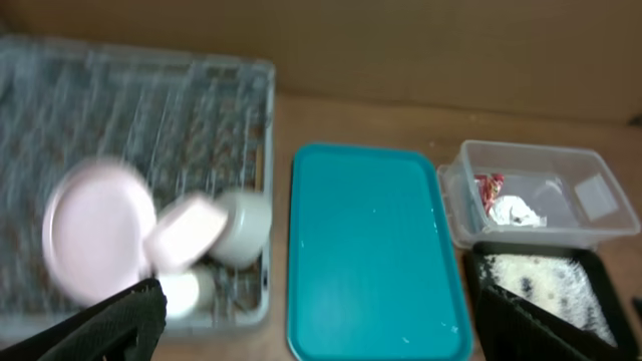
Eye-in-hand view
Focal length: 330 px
Input: How far does pixel [146, 250] sit from pixel [586, 37], in inches?
Output: 34.5 inches.
Input: Can you tell how far pixel [470, 321] is from the camera, in inches?
Output: 21.8 inches.
Input: Give me the depth of pixel [211, 261]. Use inches.
Output: 20.8 inches.
Input: Tell me if pixel [146, 250] is nearer to the camera than 12 inches. Write 1 for yes and 0 for no.
Output: 0
Input: Estimate the distance from the camera to pixel [586, 37]. Use inches.
Output: 25.8 inches.
Input: Can you tell if pixel [64, 117] is closer to the camera than pixel [68, 212]? Write 1 for yes and 0 for no.
Output: 0
Input: How far away from the viewer does pixel [158, 210] sit, in inches?
Output: 21.7 inches.
